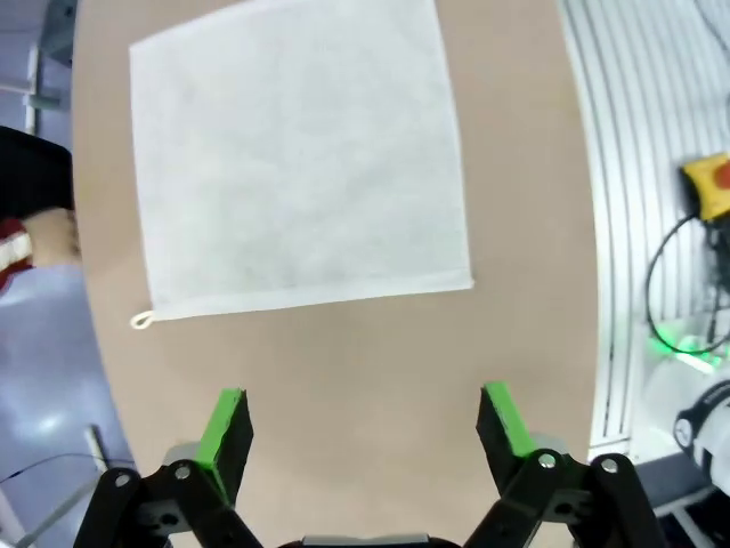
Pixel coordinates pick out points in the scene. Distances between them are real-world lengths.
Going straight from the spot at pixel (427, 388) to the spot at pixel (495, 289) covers 0.123 m.
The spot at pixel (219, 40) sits 0.380 m from the camera.
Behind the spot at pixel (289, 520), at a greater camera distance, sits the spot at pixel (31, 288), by 1.065 m.
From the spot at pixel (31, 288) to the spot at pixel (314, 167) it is 1.932 m.
